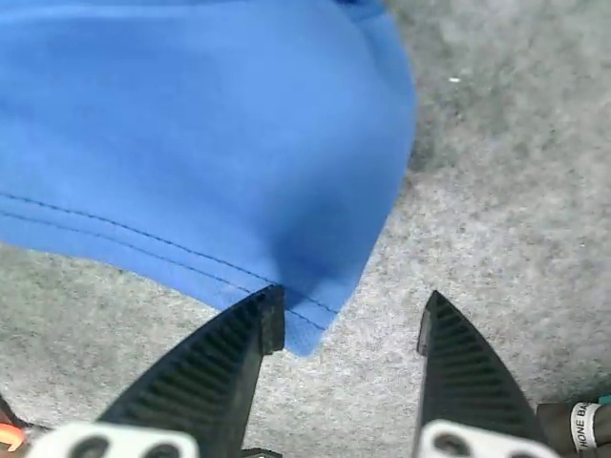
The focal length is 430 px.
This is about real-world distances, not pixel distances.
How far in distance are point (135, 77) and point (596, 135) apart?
0.462 feet

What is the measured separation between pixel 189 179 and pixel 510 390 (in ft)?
0.37

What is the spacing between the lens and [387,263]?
0.549 feet

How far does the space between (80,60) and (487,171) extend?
5.08 inches

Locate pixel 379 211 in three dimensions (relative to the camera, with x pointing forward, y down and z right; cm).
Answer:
(15.0, -0.6, 2.2)

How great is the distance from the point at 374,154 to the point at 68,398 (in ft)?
0.69

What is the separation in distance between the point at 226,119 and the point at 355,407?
16.8 cm

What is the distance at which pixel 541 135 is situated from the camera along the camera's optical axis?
0.13 metres

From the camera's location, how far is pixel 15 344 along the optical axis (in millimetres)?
205

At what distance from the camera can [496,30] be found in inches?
4.59

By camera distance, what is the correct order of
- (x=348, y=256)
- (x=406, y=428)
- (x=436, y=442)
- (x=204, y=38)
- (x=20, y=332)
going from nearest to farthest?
(x=436, y=442)
(x=204, y=38)
(x=348, y=256)
(x=20, y=332)
(x=406, y=428)

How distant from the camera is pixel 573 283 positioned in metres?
0.17

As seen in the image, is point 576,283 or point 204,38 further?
point 576,283

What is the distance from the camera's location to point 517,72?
0.403 ft

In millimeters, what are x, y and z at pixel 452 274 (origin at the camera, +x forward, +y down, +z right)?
(170, 18, 54)

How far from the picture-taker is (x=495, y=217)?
15.3 cm

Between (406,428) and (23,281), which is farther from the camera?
(406,428)

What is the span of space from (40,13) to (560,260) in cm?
18.8

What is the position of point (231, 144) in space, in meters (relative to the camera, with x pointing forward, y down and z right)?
(0.136, -0.027, -0.026)

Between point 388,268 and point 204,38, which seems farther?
point 388,268

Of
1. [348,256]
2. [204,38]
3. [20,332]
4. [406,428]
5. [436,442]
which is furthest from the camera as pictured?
[406,428]

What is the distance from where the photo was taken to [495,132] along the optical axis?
0.13 meters

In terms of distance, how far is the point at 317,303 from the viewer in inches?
6.86
